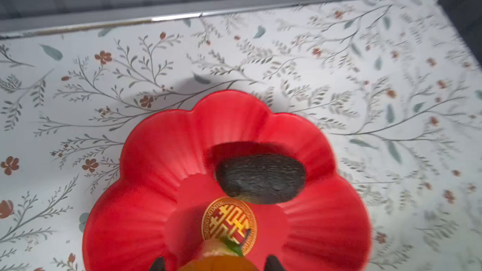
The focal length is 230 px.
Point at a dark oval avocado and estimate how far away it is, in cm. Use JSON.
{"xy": [262, 178], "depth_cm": 22.0}
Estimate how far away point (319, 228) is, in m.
0.245
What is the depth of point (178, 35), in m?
0.313
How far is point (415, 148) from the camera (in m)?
0.326
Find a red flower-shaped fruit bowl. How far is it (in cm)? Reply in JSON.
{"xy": [144, 222], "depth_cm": 21.9}
